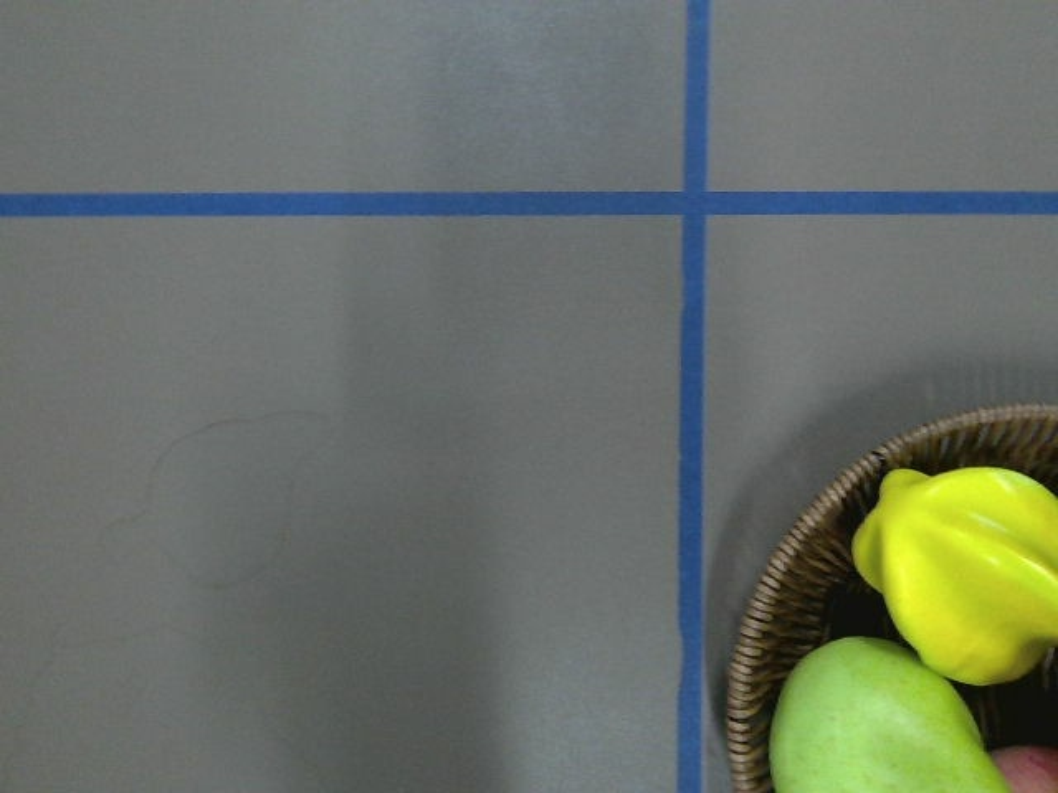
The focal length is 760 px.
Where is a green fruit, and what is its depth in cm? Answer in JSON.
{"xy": [868, 727], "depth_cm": 24.8}
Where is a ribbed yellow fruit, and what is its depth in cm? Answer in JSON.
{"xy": [967, 570], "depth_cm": 25.2}
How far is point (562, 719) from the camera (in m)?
0.32
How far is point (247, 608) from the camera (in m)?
0.32
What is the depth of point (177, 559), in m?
0.32
